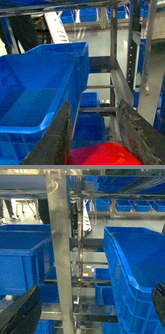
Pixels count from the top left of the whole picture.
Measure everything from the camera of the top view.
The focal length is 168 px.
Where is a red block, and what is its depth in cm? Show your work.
Position in the image: (104, 162)
Endpoints: (69, 160), (138, 160)
Size in pixels = 138 - 69 = 69 px
Actual size ≈ 3.1 cm
Depth = focal length × actual size / size in pixels = 168 × 3.1 / 69 = 7.5 cm
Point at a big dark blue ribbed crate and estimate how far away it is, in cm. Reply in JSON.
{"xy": [2, 99], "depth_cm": 68.5}
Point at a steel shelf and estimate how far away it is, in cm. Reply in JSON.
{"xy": [148, 61], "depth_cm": 28.0}
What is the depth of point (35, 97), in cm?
69.5
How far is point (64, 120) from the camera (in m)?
0.08
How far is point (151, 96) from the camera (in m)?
0.32
